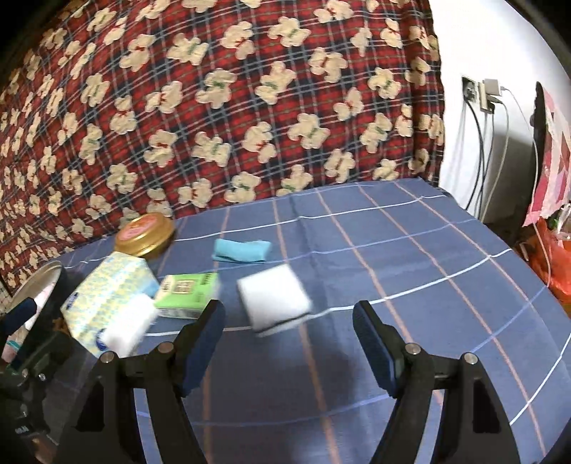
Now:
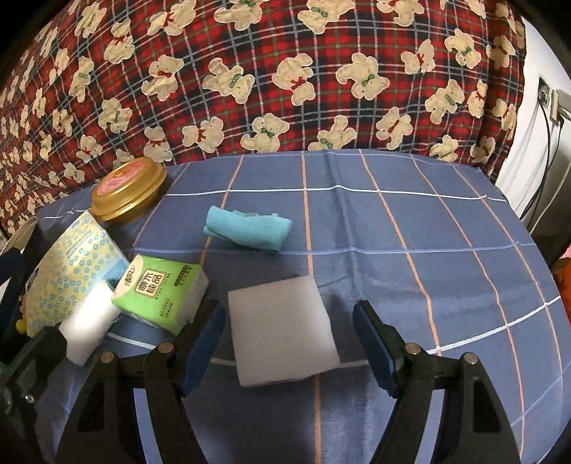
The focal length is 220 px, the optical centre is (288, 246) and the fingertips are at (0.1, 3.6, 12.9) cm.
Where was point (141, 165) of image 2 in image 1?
[154, 218]
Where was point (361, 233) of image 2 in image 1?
[320, 243]
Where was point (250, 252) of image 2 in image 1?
[246, 265]
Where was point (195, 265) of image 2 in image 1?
[213, 273]
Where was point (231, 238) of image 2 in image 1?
[232, 257]
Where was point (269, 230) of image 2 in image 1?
[257, 248]
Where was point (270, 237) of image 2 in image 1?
[259, 253]
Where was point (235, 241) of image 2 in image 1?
[235, 259]
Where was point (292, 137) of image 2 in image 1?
[263, 188]
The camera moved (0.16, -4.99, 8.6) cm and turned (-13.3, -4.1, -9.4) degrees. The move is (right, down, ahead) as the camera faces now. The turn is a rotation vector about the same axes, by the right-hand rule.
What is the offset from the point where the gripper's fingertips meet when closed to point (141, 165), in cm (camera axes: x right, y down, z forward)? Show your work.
In image 1: (154, 218)
Lens distortion: too large to triangulate
Depth by eye ≈ 21.7 cm
Right of the camera ≈ -18.5 cm
Down from the camera ≈ -10.1 cm
Offset = (right, down, depth) − fingertips = (-18.5, -10.1, 21.7) − (0.1, 3.6, 12.9) = (-18.6, -13.7, 8.8) cm
Would closing now pinch that exact spot? no
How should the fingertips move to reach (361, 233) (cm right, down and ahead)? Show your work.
In image 1: (320, 243)
Lens distortion: small
Corrected for the turn = (320, 243) rotated by (13.3, 4.1, 9.4) degrees = (342, 198)
Shift in y = 198 − 233 = -35 px
Pixels from centre = 198 − 246 = -48 px
Depth = (focal length × move down − pixels from centre × move ahead) / shift = (220 × (-4.99) − (-48) × 8.6) / (-35) = (-1097.8 − (-412.8)) / (-35) = -685 / (-35) = 19.6 cm
Right of the camera ≈ 6.8 cm
Down from the camera ≈ -1.1 cm
Offset = (right, down, depth) − fingertips = (6.8, -1.1, 19.6) − (0.1, 3.6, 12.9) = (6.7, -4.7, 6.7) cm
Would closing now pinch that exact spot? no
